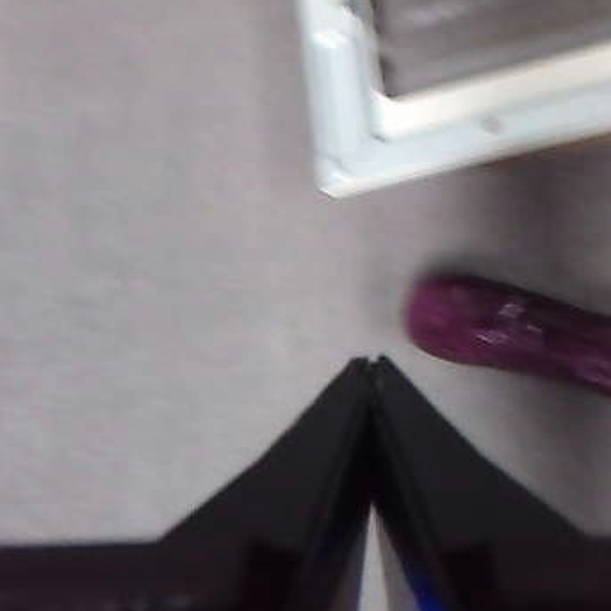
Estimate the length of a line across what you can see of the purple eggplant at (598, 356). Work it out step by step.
Physical span ≈ 3.5 cm
Edges: (590, 389), (610, 315)
Apparent span = √((610 - 590)² + (389 - 315)²) = 77 px
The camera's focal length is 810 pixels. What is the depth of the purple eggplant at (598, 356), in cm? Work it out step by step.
Distance = focal length · physical span / apparent span = 810 · 3.5 / 77 = 36.8 cm
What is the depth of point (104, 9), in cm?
52.9
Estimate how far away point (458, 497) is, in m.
0.086
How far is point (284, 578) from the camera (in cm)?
6.7
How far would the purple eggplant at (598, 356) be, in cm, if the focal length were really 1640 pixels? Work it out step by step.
Distance = focal length · physical span / apparent span = 1640 · 3.5 / 77 = 74.5 cm
